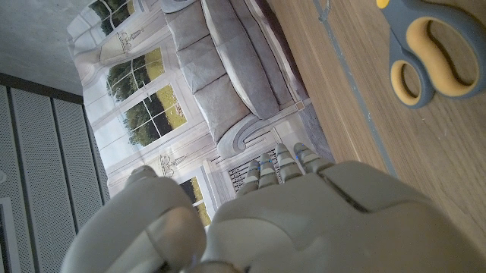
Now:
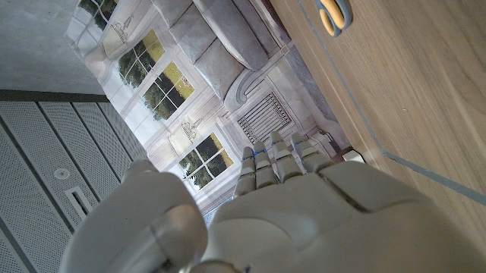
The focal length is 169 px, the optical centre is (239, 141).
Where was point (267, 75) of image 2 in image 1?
[275, 127]
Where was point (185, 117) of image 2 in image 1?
[167, 150]
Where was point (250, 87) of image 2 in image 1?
[252, 136]
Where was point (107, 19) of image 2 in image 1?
[115, 26]
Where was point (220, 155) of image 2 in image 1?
[197, 209]
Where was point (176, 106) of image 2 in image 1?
[160, 134]
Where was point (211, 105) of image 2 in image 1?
[201, 144]
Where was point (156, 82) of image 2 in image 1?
[144, 101]
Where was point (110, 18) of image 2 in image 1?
[118, 26]
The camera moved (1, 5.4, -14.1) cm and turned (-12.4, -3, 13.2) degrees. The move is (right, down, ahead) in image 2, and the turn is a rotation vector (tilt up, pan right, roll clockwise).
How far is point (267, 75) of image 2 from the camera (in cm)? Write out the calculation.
Same point in image 1: (275, 127)
Lens distortion: small, but non-square pixels can throw off triangulation
Estimated depth ≈ 69.6 cm
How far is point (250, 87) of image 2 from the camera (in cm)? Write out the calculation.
Same point in image 1: (252, 136)
Lens distortion: small
Without the rotation = (252, 136) rotated by (12.4, 3, -13.2) degrees = (256, 95)
Parallax in y = 95 - 87 = 8 px, too small to triangulate
Estimated depth ≈ 71.9 cm
